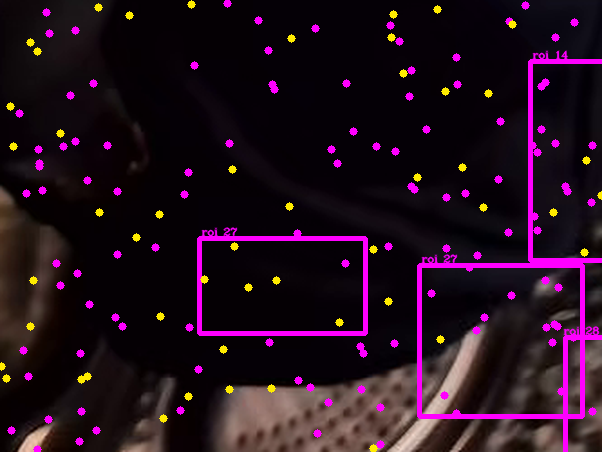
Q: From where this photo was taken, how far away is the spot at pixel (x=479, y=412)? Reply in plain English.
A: The camera sees the spot at pixel (x=479, y=412) at a depth of 46.9 centimetres.
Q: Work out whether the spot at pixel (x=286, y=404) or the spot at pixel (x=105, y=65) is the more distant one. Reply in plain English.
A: Depth comparison of the spot at pixel (x=286, y=404) and the spot at pixel (x=105, y=65): the farther is the spot at pixel (x=286, y=404).
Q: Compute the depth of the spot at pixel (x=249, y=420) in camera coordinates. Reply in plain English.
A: From the viewpoint of this photo, the spot at pixel (x=249, y=420) is 47.3 centimetres away.
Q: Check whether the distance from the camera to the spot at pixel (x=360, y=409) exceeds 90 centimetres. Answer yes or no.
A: No
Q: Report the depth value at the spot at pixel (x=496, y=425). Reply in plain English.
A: The spot at pixel (x=496, y=425) appears at a camera distance of 46.2 centimetres.
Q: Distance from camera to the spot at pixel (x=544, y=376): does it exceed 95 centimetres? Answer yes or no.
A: No
